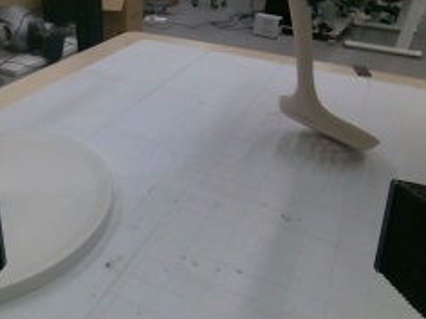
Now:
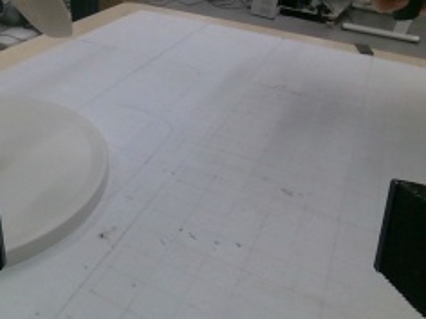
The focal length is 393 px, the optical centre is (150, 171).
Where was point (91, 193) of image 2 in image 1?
[97, 224]
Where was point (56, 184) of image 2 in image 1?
[64, 216]
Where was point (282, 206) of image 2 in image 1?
[281, 232]
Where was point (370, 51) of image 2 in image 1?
[368, 73]
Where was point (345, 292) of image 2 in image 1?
[343, 317]
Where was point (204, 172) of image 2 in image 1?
[206, 199]
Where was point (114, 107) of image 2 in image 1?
[119, 137]
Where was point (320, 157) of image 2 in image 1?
[318, 182]
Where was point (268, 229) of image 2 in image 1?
[267, 255]
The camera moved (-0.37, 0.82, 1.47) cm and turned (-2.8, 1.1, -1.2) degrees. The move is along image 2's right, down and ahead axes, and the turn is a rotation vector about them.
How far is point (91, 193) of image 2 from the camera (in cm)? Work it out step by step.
Match in image 1: (97, 224)
Lens distortion: small
Without the rotation = (97, 224) rotated by (2.8, -1.1, 1.2) degrees = (89, 203)
Disparity in y = 203 − 193 = 10 px
Pixels from centre = 203 − 171 = 32 px
Depth = (focal length × move down − pixels from centre × move ahead) ÷ disparity = (393 × 0.82 − 32 × 1.47) ÷ 10 = (322.26 − 47.04) ÷ 10 = 275.22 ÷ 10 = 27.5 cm
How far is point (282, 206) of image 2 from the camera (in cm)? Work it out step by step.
Match in image 1: (281, 232)
Lens distortion: small
Without the rotation = (281, 232) rotated by (2.8, -1.1, 1.2) degrees = (271, 215)
Disparity in x = 271 − 282 = -11 px
Pixels from centre = 271 − 150 = 121 px
Depth = (focal length × move right − pixels from centre × move ahead) ÷ disparity = (393 × (-0.37) − 121 × 1.47) ÷ (-11) = (-145.41 − 177.87) ÷ (-11) = -323.28 ÷ (-11) = 29.4 cm
